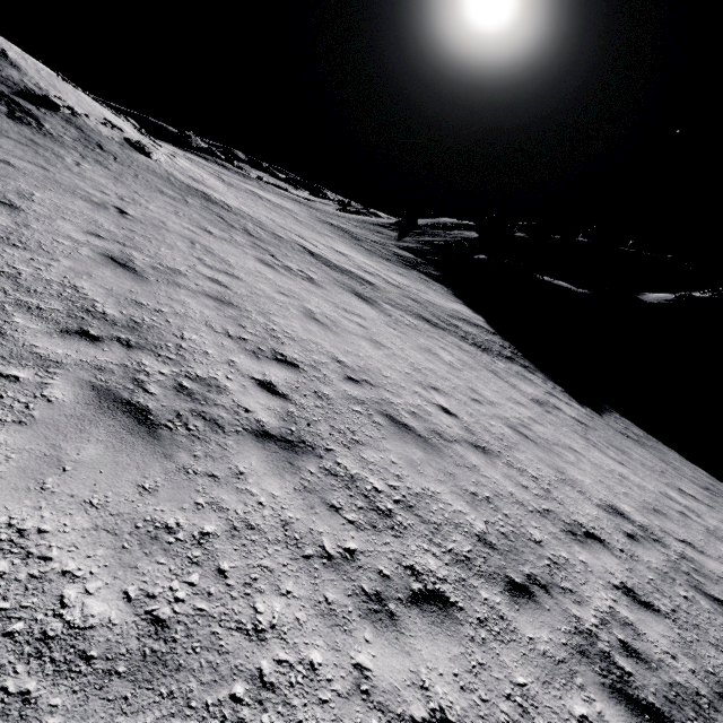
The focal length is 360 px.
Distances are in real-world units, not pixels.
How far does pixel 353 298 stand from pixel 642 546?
10638mm

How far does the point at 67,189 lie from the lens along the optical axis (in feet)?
29.3

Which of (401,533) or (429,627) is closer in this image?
(429,627)

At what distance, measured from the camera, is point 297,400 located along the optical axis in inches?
211

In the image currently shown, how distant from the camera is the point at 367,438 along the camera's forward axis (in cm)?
535

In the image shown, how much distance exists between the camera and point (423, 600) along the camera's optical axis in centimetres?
334

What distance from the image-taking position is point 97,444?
3160mm

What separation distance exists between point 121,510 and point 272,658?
1.54 meters

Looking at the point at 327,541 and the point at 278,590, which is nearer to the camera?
the point at 278,590

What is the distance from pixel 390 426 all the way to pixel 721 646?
5.35 meters

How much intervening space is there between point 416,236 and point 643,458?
43151 millimetres

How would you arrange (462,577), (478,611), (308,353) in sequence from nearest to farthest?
(478,611) < (462,577) < (308,353)

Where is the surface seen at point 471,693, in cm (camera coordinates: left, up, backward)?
(-85, -257, -280)

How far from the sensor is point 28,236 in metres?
5.89

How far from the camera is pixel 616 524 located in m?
6.81

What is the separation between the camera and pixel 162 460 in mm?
3332

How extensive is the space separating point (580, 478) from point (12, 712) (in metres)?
9.16

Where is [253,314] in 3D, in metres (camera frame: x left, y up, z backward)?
(2.24, 0.97, -7.50)

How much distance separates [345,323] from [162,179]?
516 inches

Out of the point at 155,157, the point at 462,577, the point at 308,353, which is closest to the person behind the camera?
the point at 462,577

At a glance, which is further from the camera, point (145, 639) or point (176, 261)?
point (176, 261)

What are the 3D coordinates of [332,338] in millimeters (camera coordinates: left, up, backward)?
(680, 547, -8531)

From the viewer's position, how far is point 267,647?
7.94 feet
